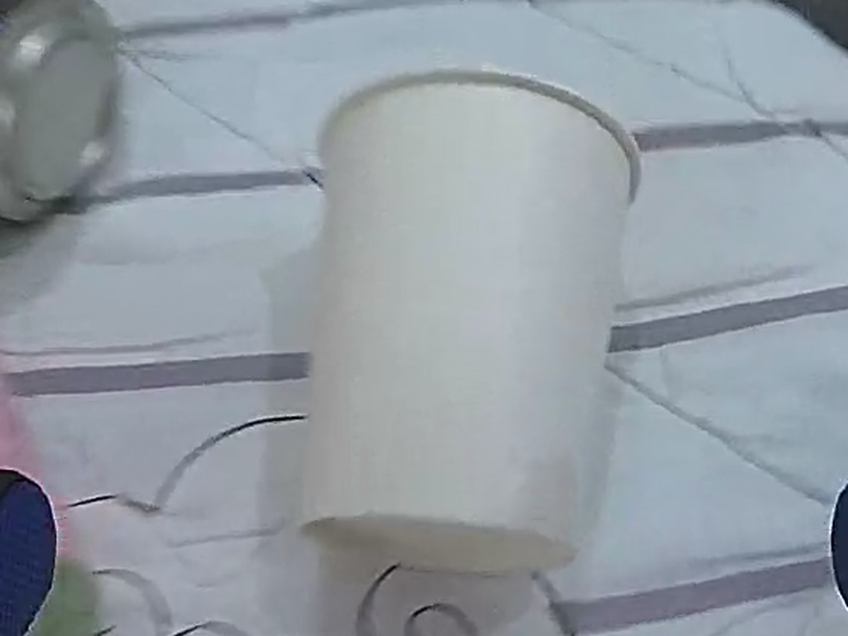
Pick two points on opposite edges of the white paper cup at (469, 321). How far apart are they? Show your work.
Physical size: about 5.7 cm
Edge pixels: (315, 313), (609, 329)
Size in the image = sqrt((609 - 315)^2 + (329 - 313)^2) = 294 px
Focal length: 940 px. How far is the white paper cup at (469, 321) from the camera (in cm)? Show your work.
Distance = focal length * physical size / size in the image = 940 * 5.7 / 294 = 18.2 cm
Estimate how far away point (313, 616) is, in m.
0.185
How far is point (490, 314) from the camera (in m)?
0.169
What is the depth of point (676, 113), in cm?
26.8
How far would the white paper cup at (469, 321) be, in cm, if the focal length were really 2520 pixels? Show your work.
Distance = focal length * physical size / size in the image = 2520 * 5.7 / 294 = 48.9 cm
